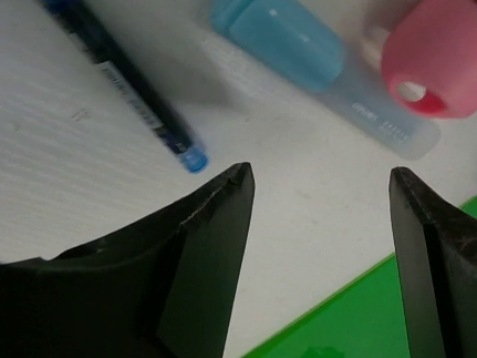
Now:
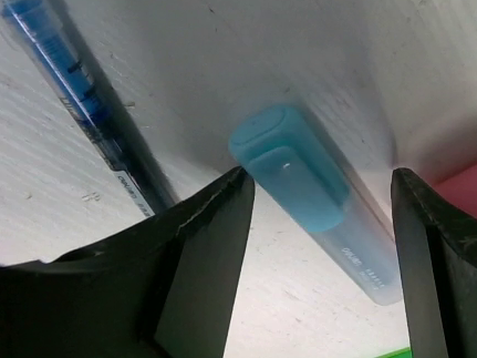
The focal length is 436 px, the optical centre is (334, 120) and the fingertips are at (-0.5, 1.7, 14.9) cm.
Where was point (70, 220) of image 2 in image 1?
[64, 147]
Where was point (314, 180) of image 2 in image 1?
[298, 34]
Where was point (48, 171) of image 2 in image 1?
[30, 92]
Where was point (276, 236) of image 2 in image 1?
[275, 124]
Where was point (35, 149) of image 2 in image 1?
[12, 66]
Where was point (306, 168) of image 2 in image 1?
[285, 19]
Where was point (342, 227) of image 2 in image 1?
[345, 81]
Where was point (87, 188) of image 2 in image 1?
[75, 105]
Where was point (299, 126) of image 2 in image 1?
out of view
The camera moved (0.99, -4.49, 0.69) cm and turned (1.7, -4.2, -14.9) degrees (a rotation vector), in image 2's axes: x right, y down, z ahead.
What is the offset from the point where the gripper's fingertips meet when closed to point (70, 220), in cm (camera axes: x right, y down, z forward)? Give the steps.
Match in image 1: (64, 147)
Lens distortion: small
With the camera's turn undone = (64, 147) rotated by (-1.7, 4.2, 14.9) degrees = (106, 95)
Shift in y = 95 - 220 = -125 px
Pixels from centre = 95 - 120 = -25 px
Depth = (focal length · move down - pixels from centre · move ahead) / shift = (436 · (-4.49) - (-25) · 0.69) / (-125) = (-1957.64 - (-17.25)) / (-125) = -1940.39 / (-125) = 15.5 cm
Right of the camera = (x - centre x) · depth / focal length = (70 - 334) · 15.5 / 436 = -9.4 cm
Down from the camera = (y - centre y) · depth / focal length = (220 - 120) · 15.5 / 436 = 3.6 cm
From the fingertips = (right, down, depth) - fingertips = (-9.4, 3.6, 15.5) - (-0.5, 1.7, 14.9) = (-8.9, 1.9, 0.6) cm
Between the fingers? no
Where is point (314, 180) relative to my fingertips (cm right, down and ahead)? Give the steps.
Match in image 1: (298, 34)
Lens distortion: small
With the camera's turn undone = (298, 34) rotated by (-1.7, 4.2, 14.9) degrees = (351, 45)
Shift in y = 45 - 180 = -135 px
Pixels from centre = 45 - 120 = -75 px
Depth = (focal length · move down - pixels from centre · move ahead) / shift = (436 · (-4.49) - (-75) · 0.69) / (-135) = (-1957.64 - (-51.75)) / (-135) = -1905.89 / (-135) = 14.1 cm
Right of the camera = (x - centre x) · depth / focal length = (314 - 334) · 14.1 / 436 = -0.6 cm
Down from the camera = (y - centre y) · depth / focal length = (180 - 120) · 14.1 / 436 = 1.9 cm
From the fingertips = (right, down, depth) - fingertips = (-0.6, 1.9, 14.1) - (-0.5, 1.7, 14.9) = (-0.1, 0.2, -0.8) cm
Between the fingers? yes
